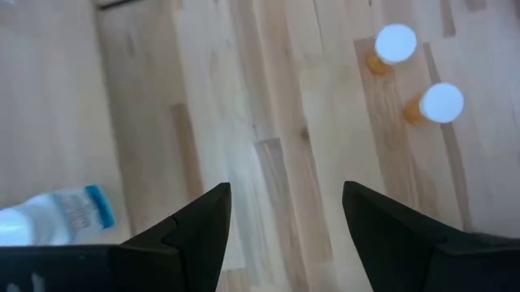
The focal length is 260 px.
### With pixel x growing to the right, is the gripper's x-coordinate smaller or larger than the white cap at pixel (396, 40)'s in the camera image? Answer in JSON.
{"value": "smaller"}

### Which side of the image centre is crowded by the white bottle at pixel (63, 217), right or left? Answer in JSON.
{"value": "left"}

### Which way should the white cap at pixel (396, 40) be pushed to move it toward the nearest side edge of the photo, left or right? Answer in JSON.
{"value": "right"}

### To approach the white bottle at pixel (63, 217) from its side facing away from the gripper, should you come in from the left or right, in the camera's view? Answer in JSON.
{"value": "left"}

